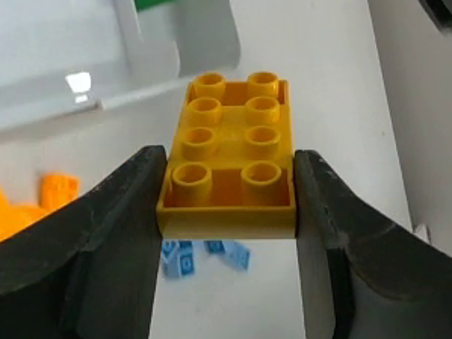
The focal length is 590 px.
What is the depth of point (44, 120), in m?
0.294
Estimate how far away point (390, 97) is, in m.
0.809
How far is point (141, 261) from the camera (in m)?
0.113
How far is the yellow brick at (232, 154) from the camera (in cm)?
15.0
